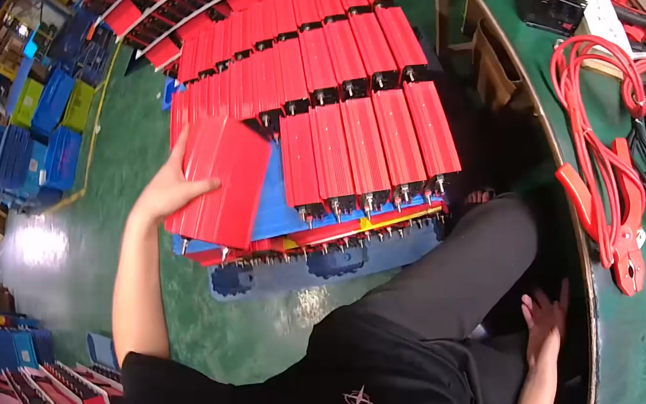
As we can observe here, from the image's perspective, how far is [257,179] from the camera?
54.5 cm

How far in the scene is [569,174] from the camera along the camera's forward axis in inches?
11.00

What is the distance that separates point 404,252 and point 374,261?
0.357 feet

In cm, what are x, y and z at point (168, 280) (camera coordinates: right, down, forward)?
(-84.8, 43.0, 143.9)

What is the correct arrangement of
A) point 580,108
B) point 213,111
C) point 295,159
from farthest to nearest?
point 213,111 > point 295,159 > point 580,108

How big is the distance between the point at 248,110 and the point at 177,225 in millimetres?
353

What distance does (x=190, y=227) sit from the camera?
43.5 cm

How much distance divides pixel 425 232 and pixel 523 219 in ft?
1.584

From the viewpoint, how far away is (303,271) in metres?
1.167

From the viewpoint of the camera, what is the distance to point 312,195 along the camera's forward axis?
0.593 metres

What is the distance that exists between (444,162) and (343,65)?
31.4 cm

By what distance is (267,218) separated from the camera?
2.534ft

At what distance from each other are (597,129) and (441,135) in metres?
0.295

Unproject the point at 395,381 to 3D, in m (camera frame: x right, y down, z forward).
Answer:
(0.089, 0.237, 0.333)

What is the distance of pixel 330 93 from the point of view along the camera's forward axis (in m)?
0.641

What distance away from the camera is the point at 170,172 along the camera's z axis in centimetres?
39.8

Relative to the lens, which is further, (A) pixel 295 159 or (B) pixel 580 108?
(A) pixel 295 159

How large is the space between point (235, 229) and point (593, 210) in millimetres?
541

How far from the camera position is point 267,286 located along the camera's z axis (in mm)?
1166

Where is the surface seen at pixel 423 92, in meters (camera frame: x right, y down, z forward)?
(0.200, -0.220, 0.546)

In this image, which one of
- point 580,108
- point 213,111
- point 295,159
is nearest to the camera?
point 580,108

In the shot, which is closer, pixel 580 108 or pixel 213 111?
pixel 580 108
